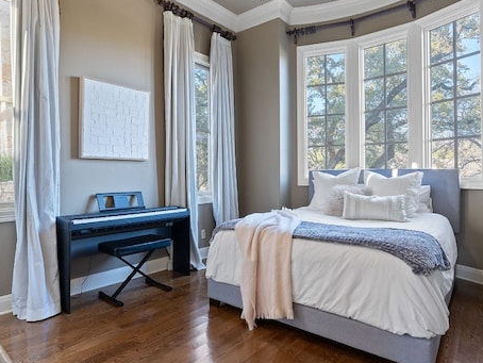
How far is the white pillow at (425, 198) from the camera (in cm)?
333.0
